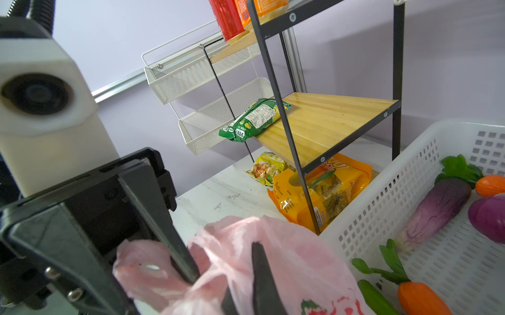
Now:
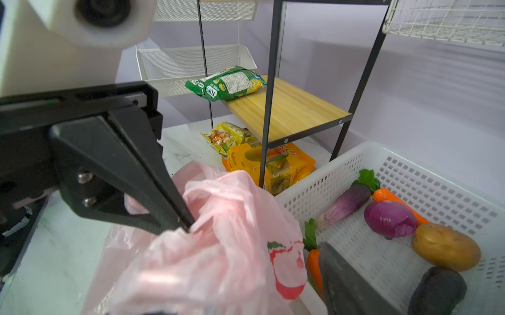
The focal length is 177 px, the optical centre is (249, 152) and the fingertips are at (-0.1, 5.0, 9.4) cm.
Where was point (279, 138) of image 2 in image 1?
[313, 160]
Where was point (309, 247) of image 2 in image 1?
[397, 280]
